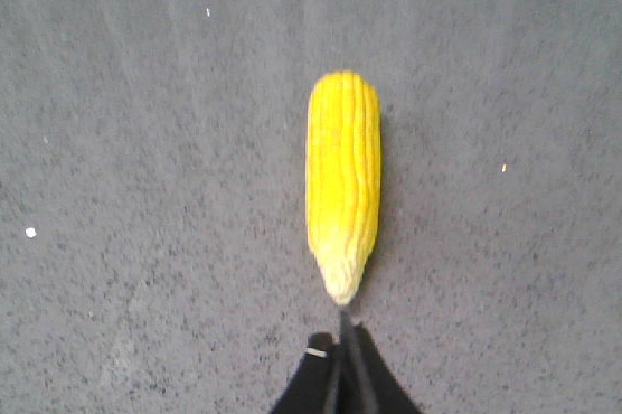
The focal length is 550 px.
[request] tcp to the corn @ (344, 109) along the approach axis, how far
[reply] 267mm forward.
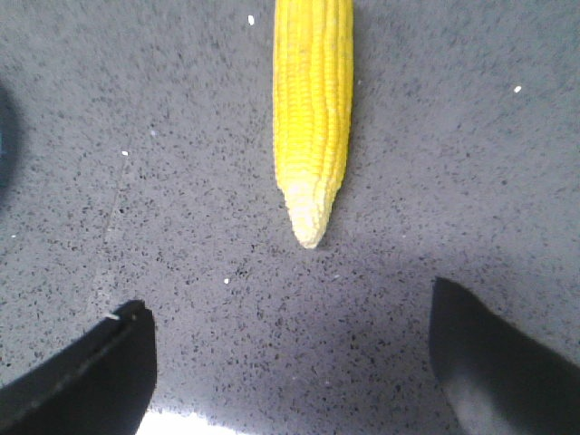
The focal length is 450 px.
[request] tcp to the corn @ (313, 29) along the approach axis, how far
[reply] 184mm forward.
